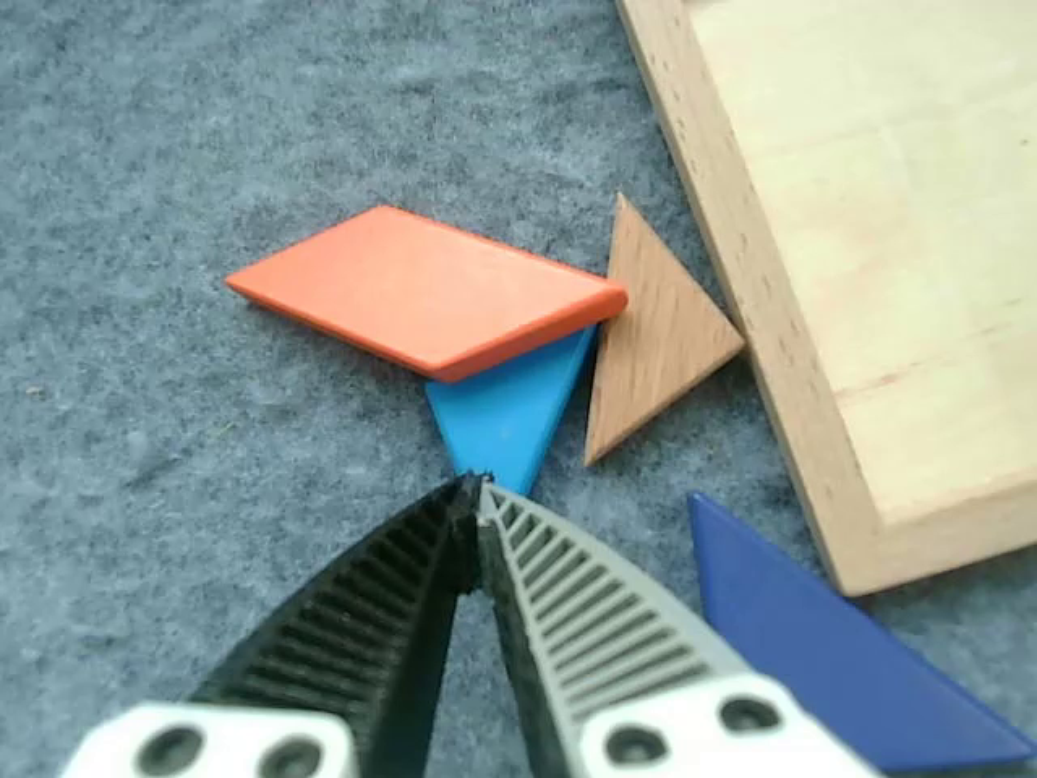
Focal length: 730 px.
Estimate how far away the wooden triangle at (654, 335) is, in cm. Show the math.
True span ≈ 2.2 cm
Edge pixels: (603, 329), (741, 347)
Apparent span = √((741 - 603)² + (347 - 329)²) = 139 px
Depth = focal length × true span / apparent span = 730 × 2.2 / 139 = 11.6 cm
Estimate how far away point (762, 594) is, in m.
0.115
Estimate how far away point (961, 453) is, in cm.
11.6
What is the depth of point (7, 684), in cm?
14.4
